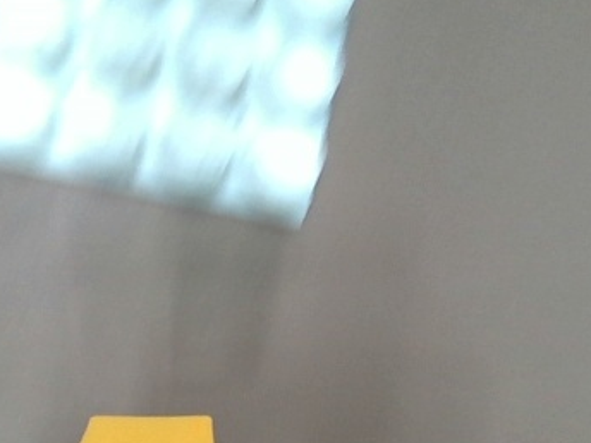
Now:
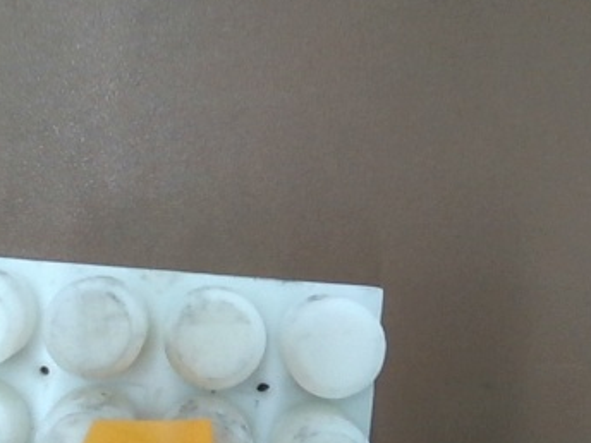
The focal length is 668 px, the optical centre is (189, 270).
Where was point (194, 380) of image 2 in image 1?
out of view
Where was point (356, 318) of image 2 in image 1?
out of view
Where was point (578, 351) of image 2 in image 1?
out of view
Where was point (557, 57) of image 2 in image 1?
out of view
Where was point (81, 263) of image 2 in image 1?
out of view
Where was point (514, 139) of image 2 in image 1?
out of view
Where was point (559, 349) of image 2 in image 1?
out of view
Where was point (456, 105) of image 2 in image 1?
out of view
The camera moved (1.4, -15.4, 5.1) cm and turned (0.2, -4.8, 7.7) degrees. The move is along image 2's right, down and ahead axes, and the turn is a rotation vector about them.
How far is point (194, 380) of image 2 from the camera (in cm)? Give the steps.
Same point in image 1: out of view, so can't triangulate
Depth by eye ≈ 17.2 cm
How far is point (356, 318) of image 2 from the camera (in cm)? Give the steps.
Same point in image 1: out of view, so can't triangulate
Depth by eye ≈ 17.0 cm
